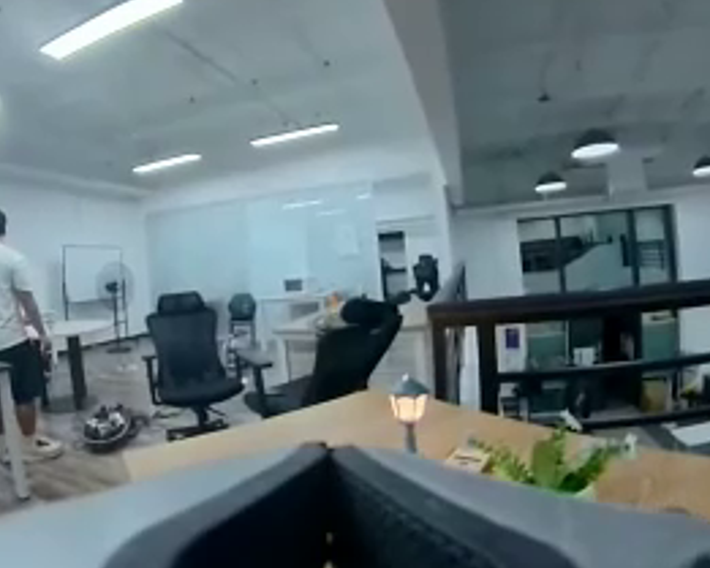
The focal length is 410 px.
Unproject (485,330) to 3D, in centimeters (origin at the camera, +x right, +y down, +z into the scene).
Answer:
(39.8, 14.5, 123.1)

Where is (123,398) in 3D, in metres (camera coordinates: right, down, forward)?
(-2.304, 1.193, 3.757)

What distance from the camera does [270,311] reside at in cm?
569.3

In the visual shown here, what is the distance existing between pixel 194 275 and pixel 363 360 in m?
4.713

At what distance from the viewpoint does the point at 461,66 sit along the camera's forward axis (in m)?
4.348

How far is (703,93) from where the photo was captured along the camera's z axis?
184.18 inches

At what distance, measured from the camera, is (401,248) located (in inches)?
255.16

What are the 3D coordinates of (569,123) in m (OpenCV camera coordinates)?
(3.347, -2.414, 5.650)

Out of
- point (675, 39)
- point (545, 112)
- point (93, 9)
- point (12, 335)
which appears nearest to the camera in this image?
point (12, 335)

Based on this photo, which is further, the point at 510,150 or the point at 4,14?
the point at 510,150

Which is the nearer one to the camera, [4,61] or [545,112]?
[4,61]

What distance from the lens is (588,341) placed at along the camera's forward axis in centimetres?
733.0

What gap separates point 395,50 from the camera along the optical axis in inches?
169.12

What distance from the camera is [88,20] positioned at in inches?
76.27

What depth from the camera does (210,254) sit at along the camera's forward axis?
5.802 m

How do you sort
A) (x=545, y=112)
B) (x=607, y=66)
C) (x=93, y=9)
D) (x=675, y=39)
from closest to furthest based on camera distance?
(x=93, y=9)
(x=675, y=39)
(x=607, y=66)
(x=545, y=112)

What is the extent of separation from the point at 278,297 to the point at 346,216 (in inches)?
58.44

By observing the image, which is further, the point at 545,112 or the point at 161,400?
the point at 545,112

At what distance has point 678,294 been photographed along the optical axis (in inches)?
48.54

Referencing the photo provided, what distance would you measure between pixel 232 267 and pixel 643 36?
6.034 metres

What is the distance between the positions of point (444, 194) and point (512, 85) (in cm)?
171.5

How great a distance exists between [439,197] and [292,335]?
3532 mm

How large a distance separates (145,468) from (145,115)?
18.770ft
